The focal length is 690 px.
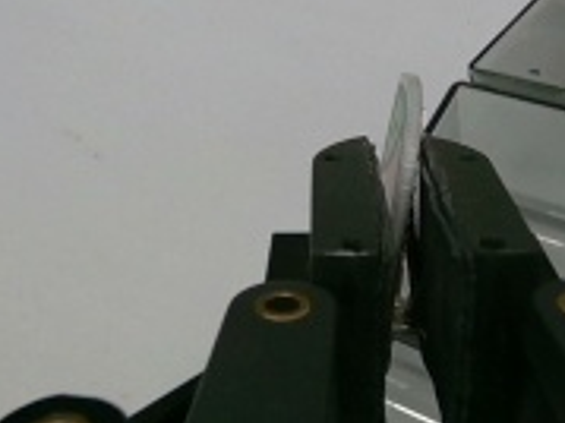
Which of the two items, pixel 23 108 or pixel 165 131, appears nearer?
pixel 165 131

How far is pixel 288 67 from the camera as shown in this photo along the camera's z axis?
27.0 centimetres

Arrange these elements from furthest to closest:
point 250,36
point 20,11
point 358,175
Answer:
point 20,11
point 250,36
point 358,175

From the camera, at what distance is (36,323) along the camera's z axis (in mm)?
224

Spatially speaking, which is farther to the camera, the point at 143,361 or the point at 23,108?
the point at 23,108

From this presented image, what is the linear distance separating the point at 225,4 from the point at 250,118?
77mm

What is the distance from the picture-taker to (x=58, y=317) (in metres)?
0.22

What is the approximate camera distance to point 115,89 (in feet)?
0.94

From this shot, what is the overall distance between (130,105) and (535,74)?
0.16 m

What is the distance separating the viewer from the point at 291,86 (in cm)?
26.3

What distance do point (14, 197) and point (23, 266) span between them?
34 mm

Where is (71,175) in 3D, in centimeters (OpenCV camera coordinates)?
(-7.8, -1.4, 26.1)

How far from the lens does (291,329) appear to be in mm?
68

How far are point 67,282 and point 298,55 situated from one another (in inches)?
4.80

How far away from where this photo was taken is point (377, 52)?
26.4 centimetres

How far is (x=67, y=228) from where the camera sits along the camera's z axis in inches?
9.65

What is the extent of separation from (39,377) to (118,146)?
0.09 metres

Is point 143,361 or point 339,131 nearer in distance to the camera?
point 143,361

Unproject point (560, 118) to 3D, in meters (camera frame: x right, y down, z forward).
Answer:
(0.073, -0.024, 0.174)

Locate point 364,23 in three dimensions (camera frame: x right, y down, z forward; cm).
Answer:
(3.4, -7.7, 27.6)

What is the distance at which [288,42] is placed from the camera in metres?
0.28

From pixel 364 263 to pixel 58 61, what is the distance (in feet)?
0.87

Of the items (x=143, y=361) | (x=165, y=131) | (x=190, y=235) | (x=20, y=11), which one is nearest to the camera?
(x=143, y=361)
